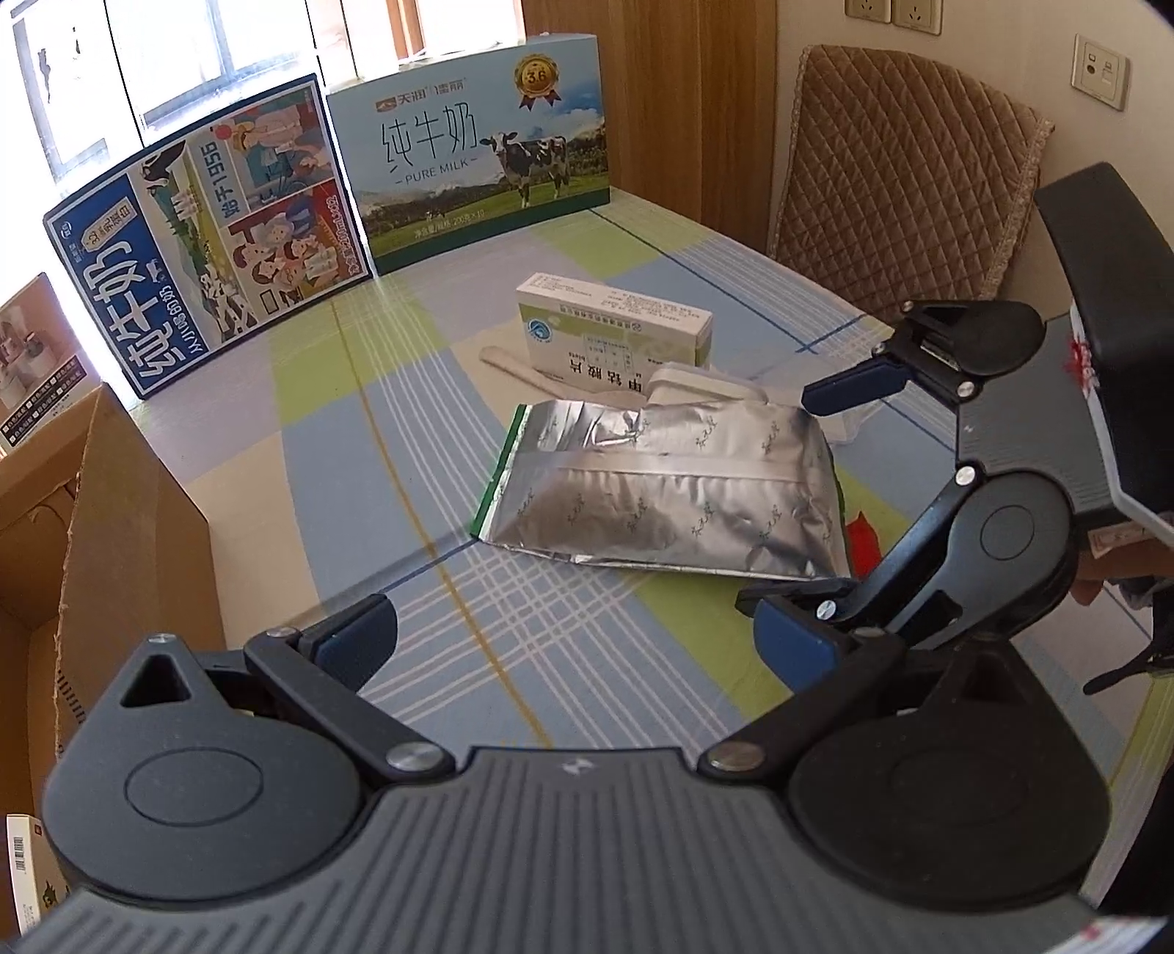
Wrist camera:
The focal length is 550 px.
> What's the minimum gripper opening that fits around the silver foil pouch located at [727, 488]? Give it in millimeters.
78
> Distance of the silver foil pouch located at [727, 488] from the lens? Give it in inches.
9
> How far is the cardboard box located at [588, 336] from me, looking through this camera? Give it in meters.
0.32
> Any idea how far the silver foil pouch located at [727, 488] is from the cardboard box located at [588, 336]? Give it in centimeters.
14
